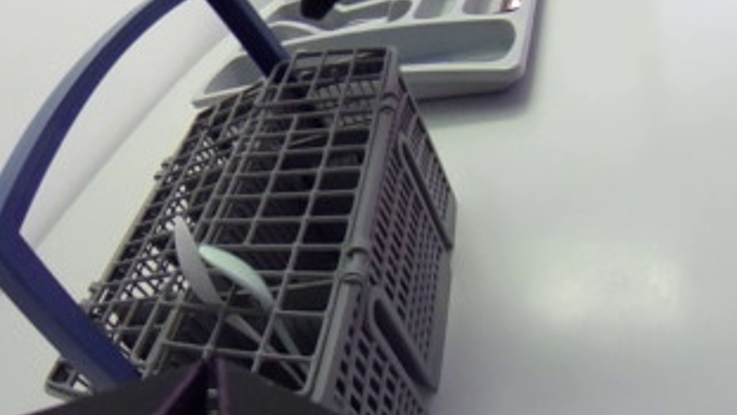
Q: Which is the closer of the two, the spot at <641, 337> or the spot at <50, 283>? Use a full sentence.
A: From the camera's viewpoint, the closer of the spot at <641, 337> and the spot at <50, 283> is the spot at <50, 283>.
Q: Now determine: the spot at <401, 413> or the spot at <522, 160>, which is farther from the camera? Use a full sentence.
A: In this photo, of the spot at <401, 413> and the spot at <522, 160>, the more distant one is the spot at <522, 160>.
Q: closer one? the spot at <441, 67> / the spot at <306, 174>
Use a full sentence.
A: The spot at <441, 67> and the spot at <306, 174> differ in depth, and the closer of them is the spot at <306, 174>.
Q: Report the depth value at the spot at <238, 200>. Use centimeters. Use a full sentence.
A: From where the picture was taken, the spot at <238, 200> is about 23.8 cm away.
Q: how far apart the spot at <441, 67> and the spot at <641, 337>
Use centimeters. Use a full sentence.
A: Measured point to point, the spot at <441, 67> and the spot at <641, 337> are 26.2 cm apart.
